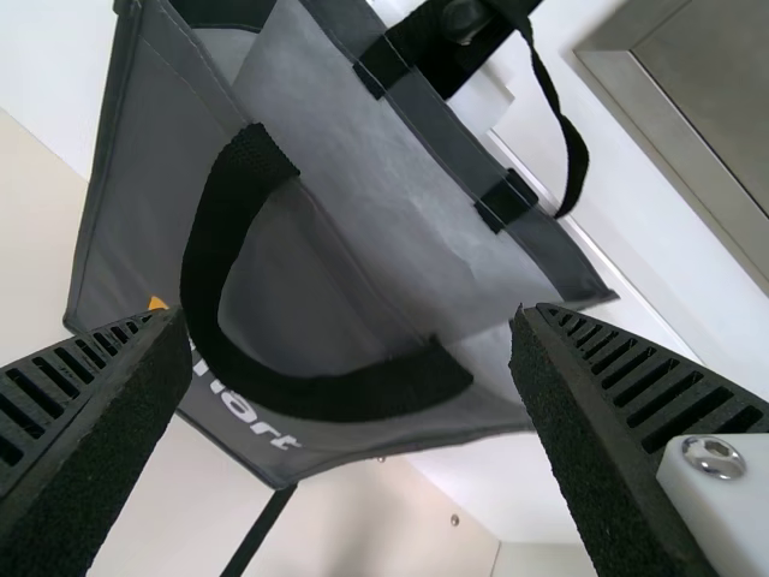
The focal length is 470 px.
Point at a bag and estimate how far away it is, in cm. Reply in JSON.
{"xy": [356, 351], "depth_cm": 24.0}
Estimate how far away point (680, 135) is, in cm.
38.0
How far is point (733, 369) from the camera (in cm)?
50.2
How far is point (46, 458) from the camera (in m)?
0.066
